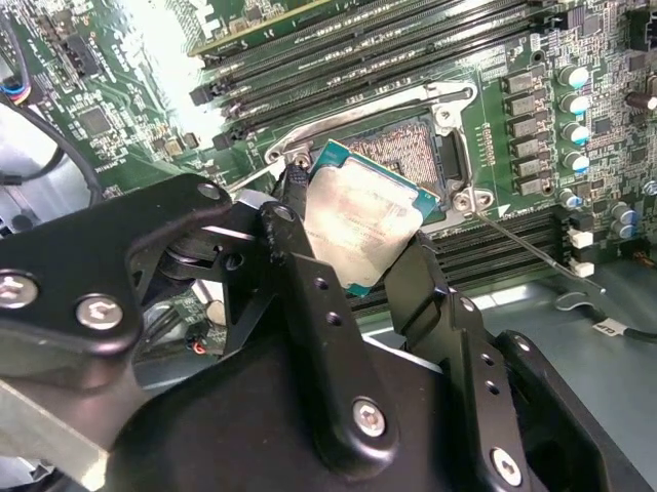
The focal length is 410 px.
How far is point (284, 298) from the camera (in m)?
0.084
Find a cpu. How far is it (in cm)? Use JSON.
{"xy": [359, 209], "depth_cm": 14.1}
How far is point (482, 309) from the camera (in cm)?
24.2
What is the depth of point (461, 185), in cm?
20.4
